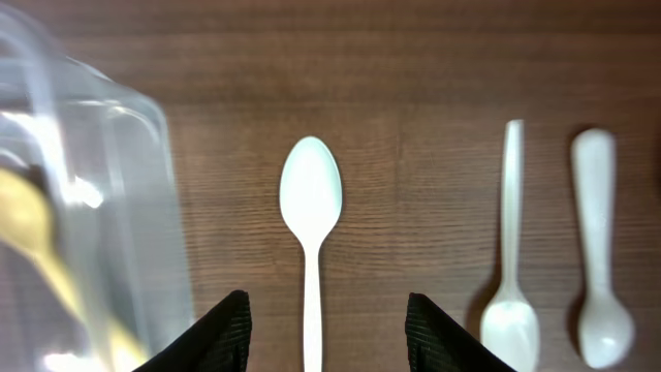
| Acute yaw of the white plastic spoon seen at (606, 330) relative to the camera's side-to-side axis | 79° |
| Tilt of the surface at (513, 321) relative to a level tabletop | 1° |
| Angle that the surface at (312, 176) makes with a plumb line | 88° |
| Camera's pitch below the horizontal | 83° |
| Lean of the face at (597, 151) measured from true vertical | 82° |
